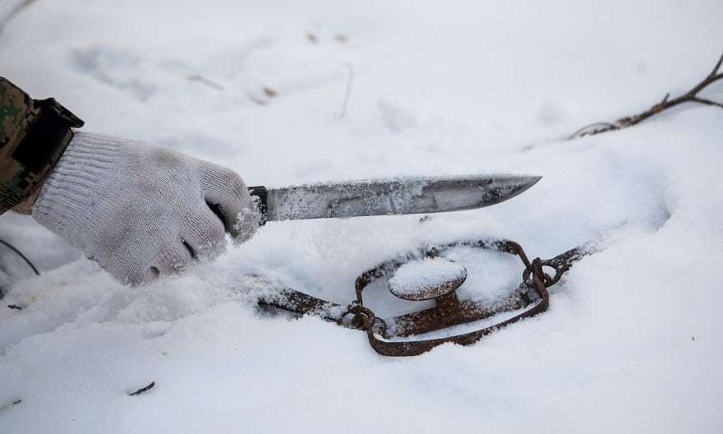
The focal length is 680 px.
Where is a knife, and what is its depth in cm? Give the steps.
Location: (387, 196)
Endpoints: (259, 204), (540, 177)
Size in pixels = sqrt((540 - 259)**2 + (204 - 177)**2) = 282 px
Physical size ~ 21.2 cm
Distance from the camera = focal length * physical size / size in pixels = 680 * 21.2 / 282 = 51.1 cm
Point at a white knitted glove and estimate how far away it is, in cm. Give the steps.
Location: (142, 206)
Endpoints: (40, 191), (255, 221)
Size in pixels = sqrt((255 - 40)**2 + (221 - 191)**2) = 217 px
Physical size ~ 15.2 cm
Distance from the camera = focal length * physical size / size in pixels = 680 * 15.2 / 217 = 47.6 cm
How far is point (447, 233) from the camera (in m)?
0.564
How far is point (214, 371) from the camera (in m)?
0.468
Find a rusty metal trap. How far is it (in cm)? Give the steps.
Location: (436, 298)
Endpoints: (259, 303), (591, 249)
Size in pixels = sqrt((591 - 259)**2 + (303 - 249)**2) = 336 px
Physical size ~ 25.0 cm
Distance from the camera = focal length * physical size / size in pixels = 680 * 25.0 / 336 = 50.6 cm
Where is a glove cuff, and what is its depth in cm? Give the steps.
Location: (76, 186)
Endpoints: (54, 232), (101, 134)
Size in pixels = sqrt((101 - 54)**2 + (232 - 134)**2) = 109 px
Physical size ~ 7.7 cm
Distance from the camera = focal length * physical size / size in pixels = 680 * 7.7 / 109 = 48.0 cm
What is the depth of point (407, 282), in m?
0.494
